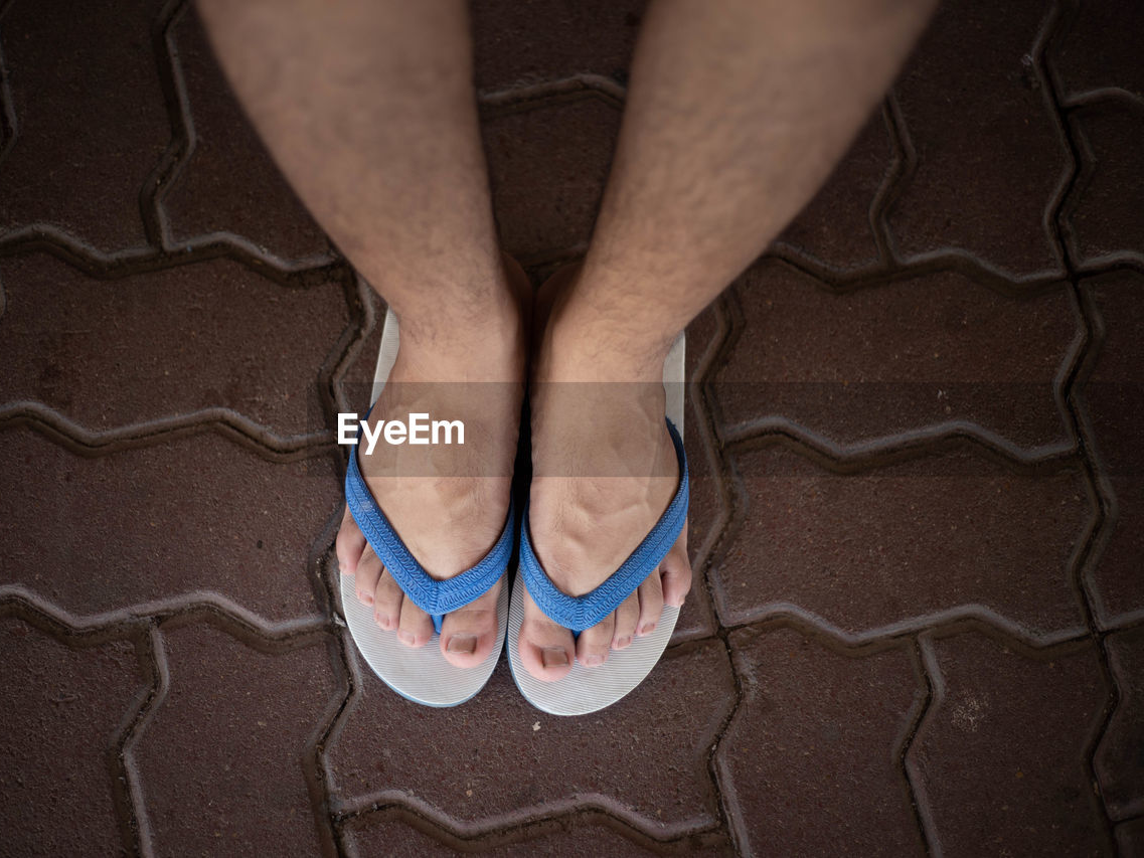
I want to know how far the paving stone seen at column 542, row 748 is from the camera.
56.3 cm, roughly.
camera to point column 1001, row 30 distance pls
It's roughly 62.9 cm from the lens.
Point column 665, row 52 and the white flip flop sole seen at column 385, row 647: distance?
My estimate is 37.1 cm.
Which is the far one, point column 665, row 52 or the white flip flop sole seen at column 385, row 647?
It would be the white flip flop sole seen at column 385, row 647.
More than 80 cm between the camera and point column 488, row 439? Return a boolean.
False
